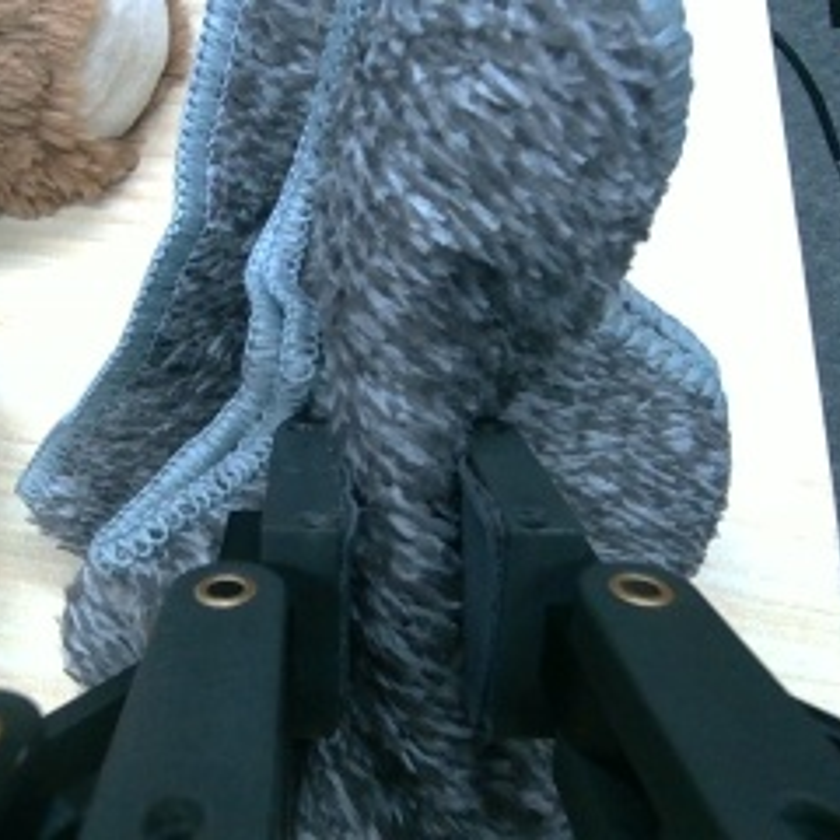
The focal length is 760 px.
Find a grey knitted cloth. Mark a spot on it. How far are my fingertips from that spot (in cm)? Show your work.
Where the fingertips would meet: pixel (384, 463), depth ≈ 11.2 cm
Grey knitted cloth: pixel (477, 120), depth ≈ 7.4 cm
Forward = object depth − fingertip depth = 7.4 − 11.2 = -3.8 cm
Right of the fingertips ≈ 0.6 cm
Down from the fingertips ≈ -3.6 cm
Straight-line distance = √(forward² + right² + down²) = √((-3.8)² + 0.6² + (-3.6)²) = 5.3 cm
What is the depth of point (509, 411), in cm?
9.7
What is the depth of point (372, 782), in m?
0.089
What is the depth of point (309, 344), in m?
0.094
